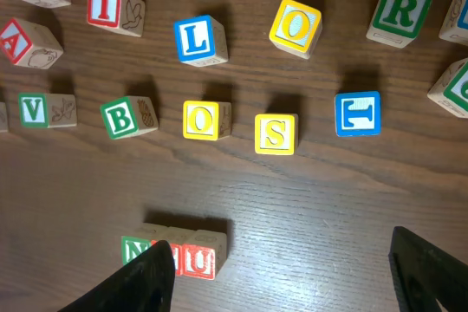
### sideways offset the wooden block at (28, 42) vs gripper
Left 21.1 centimetres

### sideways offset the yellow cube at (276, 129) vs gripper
Right 0.2 centimetres

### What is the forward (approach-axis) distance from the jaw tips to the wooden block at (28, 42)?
~18.4 centimetres

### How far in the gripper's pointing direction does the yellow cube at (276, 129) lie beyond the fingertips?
~12.8 centimetres

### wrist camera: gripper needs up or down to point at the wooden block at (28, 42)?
Up

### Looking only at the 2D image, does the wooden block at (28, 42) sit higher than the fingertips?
Yes

